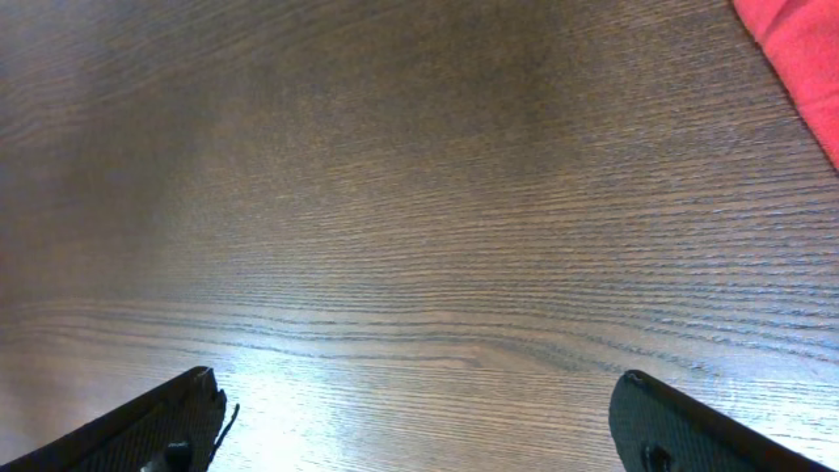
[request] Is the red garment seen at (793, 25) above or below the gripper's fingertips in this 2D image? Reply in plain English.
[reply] In the 2D image, the red garment seen at (793, 25) is above the gripper's fingertips.
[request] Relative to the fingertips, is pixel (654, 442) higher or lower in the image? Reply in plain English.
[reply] Pixel (654, 442) is lower in the image.
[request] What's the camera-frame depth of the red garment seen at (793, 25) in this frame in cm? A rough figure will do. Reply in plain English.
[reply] Maybe 13 cm.
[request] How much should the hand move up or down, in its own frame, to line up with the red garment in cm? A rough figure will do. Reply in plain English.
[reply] Looks like 8 cm up.
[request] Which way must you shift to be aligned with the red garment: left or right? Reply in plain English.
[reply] Right, that's it.
